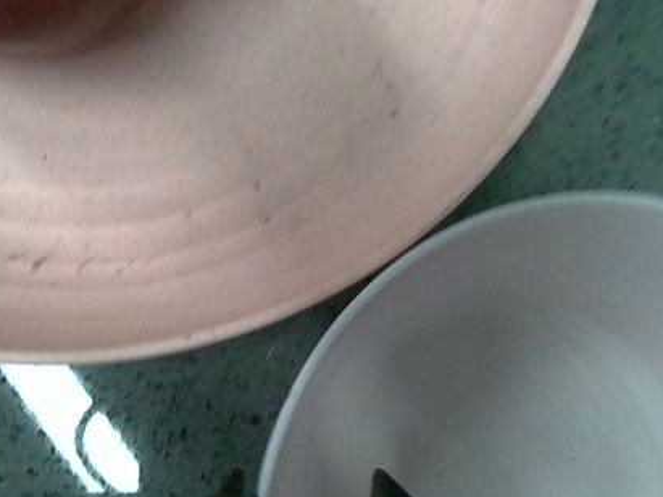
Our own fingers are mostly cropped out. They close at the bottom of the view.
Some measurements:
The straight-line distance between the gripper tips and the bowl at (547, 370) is 3.2 in.
